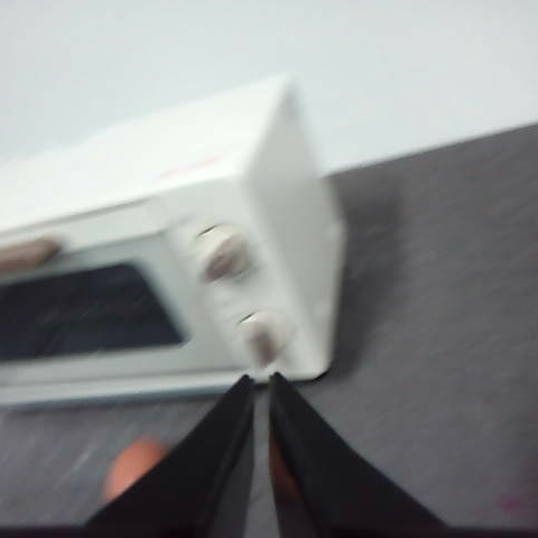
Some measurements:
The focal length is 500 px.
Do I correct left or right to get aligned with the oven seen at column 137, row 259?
left
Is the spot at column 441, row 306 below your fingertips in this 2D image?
No.
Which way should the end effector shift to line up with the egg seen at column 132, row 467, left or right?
left
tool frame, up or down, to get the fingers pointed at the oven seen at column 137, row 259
down
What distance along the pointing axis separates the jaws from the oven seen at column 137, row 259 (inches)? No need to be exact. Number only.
9
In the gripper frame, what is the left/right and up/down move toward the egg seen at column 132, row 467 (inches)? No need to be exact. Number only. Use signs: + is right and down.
(-4, 7)
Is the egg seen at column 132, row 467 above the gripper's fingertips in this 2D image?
No.
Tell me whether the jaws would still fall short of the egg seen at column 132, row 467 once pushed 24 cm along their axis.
No.
